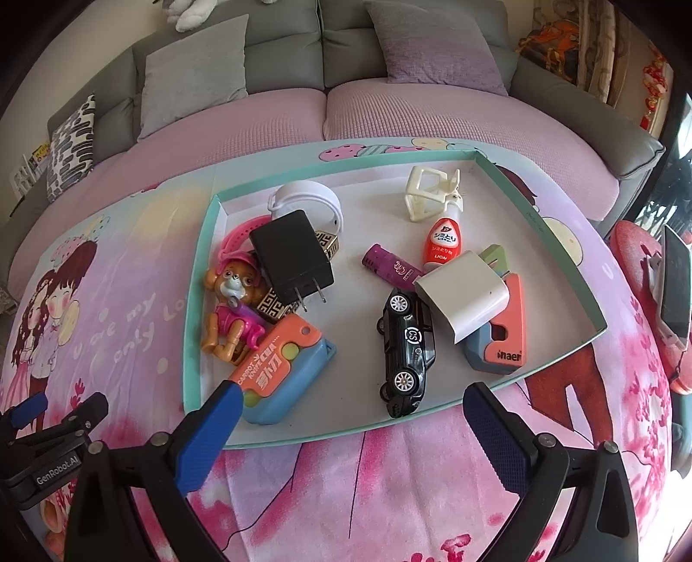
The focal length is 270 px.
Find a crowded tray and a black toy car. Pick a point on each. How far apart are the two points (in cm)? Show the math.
Crowded tray: at (197, 277), depth ≈ 17.9 cm
Black toy car: at (407, 346), depth ≈ 13.4 cm
Offset in the image plane ≈ 15.3 cm
Depth offset = 17.9 - 13.4 = 4.5 cm
Distance = √(offset in the image plane² + depth offset²) = √(15.3² + 4.5²) = 15.9 cm
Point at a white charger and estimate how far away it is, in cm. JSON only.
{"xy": [463, 298], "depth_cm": 13.6}
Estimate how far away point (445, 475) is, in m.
0.12
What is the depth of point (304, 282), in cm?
15.7
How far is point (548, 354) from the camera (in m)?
0.15
